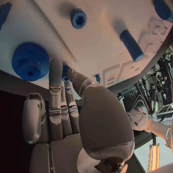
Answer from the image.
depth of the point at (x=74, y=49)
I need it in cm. approximately 8.2cm
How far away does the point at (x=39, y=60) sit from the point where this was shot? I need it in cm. approximately 7.2cm
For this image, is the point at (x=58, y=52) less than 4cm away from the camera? nope
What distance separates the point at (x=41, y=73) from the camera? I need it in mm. approximately 87mm
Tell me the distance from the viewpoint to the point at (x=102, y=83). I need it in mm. approximately 254mm
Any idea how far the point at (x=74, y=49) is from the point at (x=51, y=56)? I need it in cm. approximately 3.9cm
